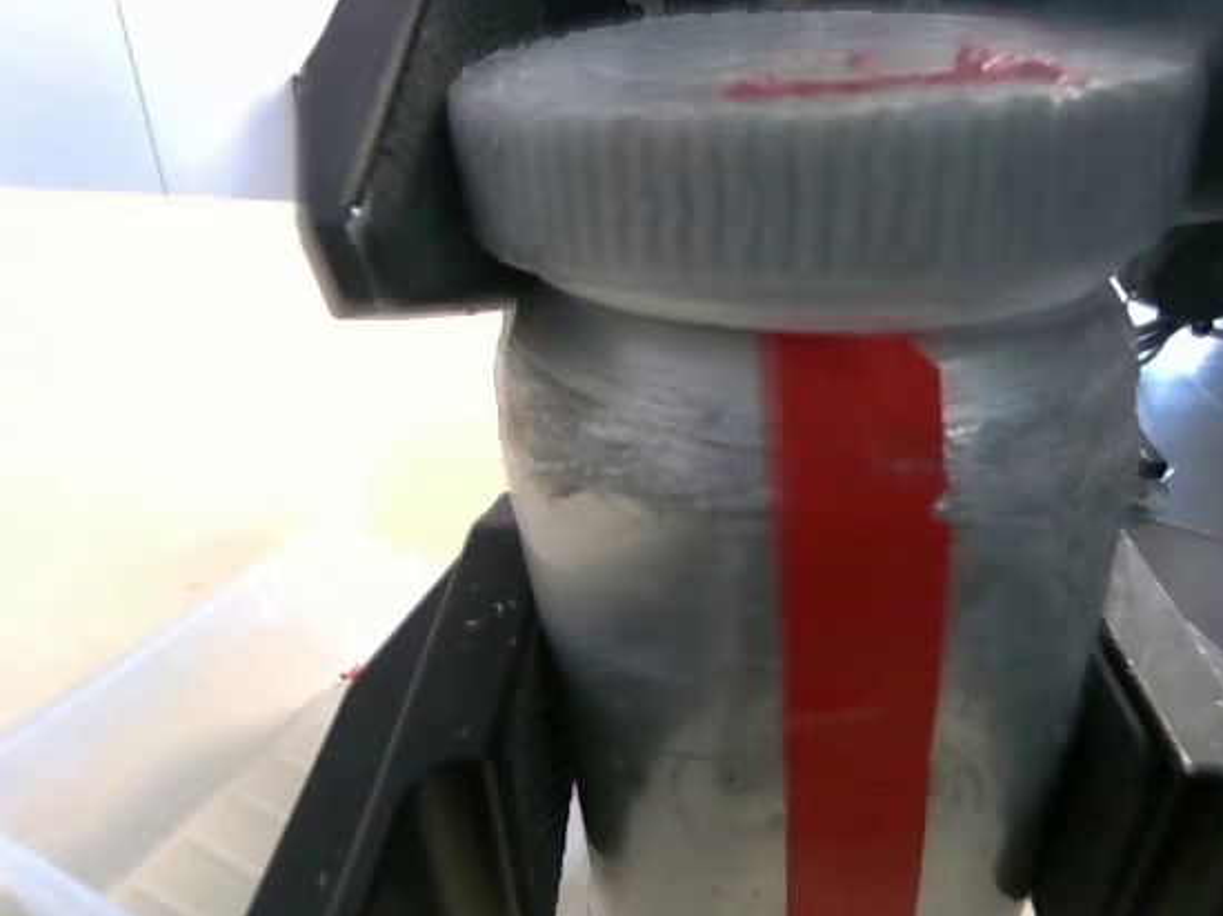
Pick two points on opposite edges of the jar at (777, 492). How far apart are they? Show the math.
Physical size ≈ 4.2 cm
Endpoints: (510, 492), (1126, 492)
Apparent size = 1126 − 510 = 616 px
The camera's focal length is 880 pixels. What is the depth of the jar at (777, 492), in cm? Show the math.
Distance from the camera = focal length × physical size ÷ apparent size = 880 × 4.2 ÷ 616 = 6.0 cm
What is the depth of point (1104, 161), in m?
0.052
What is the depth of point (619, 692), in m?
0.062
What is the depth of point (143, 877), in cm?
21.7
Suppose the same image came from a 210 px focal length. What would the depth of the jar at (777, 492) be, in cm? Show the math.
Distance from the camera = focal length × physical size ÷ apparent size = 210 × 4.2 ÷ 616 = 1.4 cm
